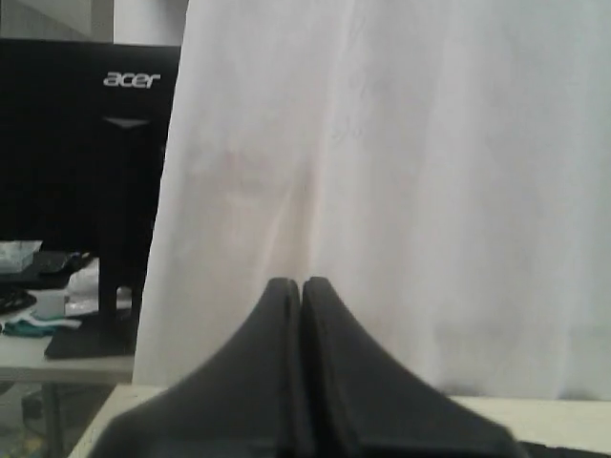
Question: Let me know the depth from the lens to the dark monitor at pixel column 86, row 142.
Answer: 84.8 cm.

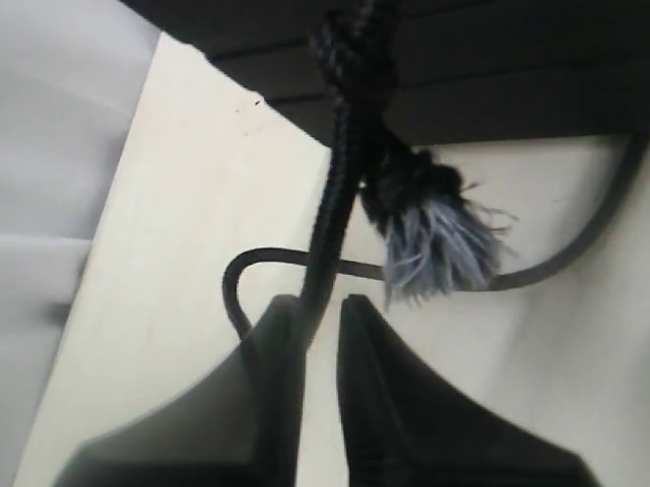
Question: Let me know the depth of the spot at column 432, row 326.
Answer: 25.1 cm.

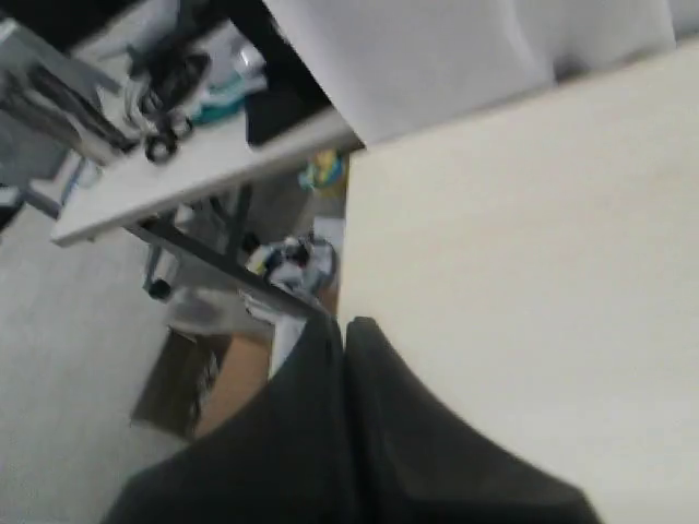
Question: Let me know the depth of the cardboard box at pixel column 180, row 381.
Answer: 133.4 cm.

